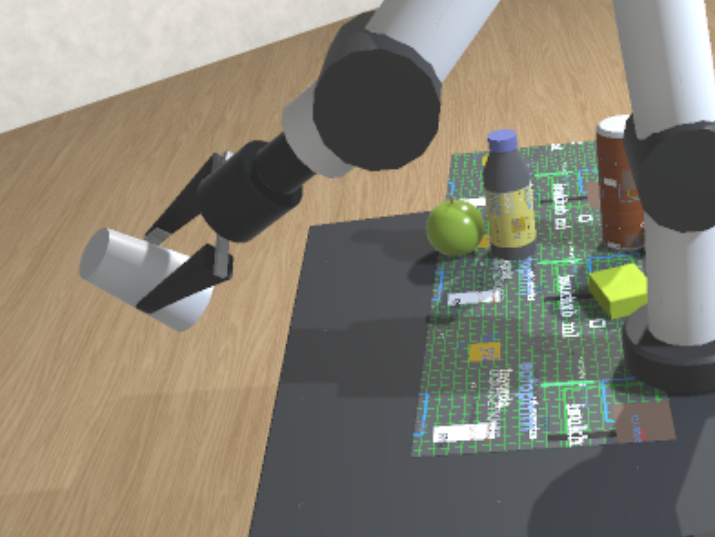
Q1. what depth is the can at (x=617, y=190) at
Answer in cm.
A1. Depth: 113.3 cm.

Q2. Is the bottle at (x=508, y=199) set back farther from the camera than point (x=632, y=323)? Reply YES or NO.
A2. YES

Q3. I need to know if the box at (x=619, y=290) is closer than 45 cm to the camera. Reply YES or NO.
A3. NO

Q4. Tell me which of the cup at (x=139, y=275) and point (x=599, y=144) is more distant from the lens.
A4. Point (x=599, y=144), by depth.

